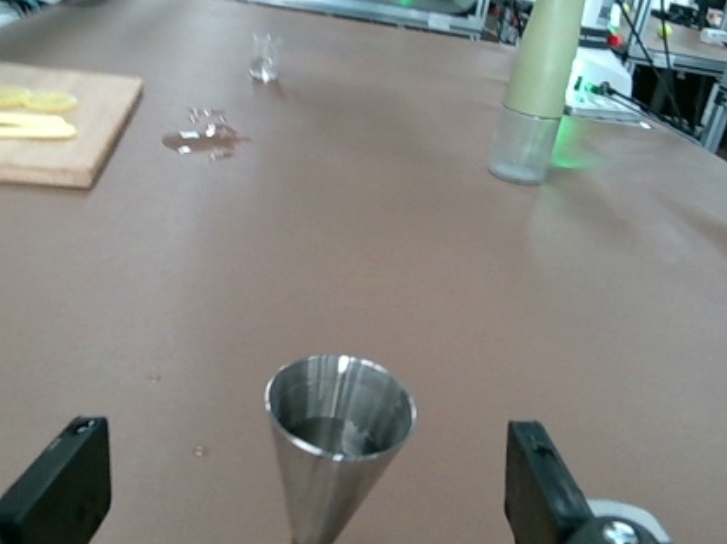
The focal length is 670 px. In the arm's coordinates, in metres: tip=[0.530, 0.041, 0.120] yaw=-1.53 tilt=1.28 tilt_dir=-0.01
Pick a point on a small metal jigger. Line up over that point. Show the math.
Small metal jigger: at (340, 413)
Where the gripper would land: below the image
Gap right in the image: about 0.011 m
Gap up in the image: about 0.046 m
Image right, in the arm's axes = (cos(yaw), sin(yaw)) = (cos(-1.53), sin(-1.53)) = (0.041, -0.999)
Image up, in the arm's axes = (-sin(yaw), cos(yaw)) = (0.999, 0.041)
Move = gap right * image right + gap up * image up = 0.011 * (0.041, -0.999) + 0.046 * (0.999, 0.041) = (0.046, -0.009) m
New position = tip + move = (0.530, 0.041) + (0.046, -0.009) = (0.576, 0.032) m
Distance to move = sqrt(0.046^2 + (-0.009)^2) = 0.047 m
Lined up to begin with (within 0.02 m)? 0.047 >= 0.02, so no
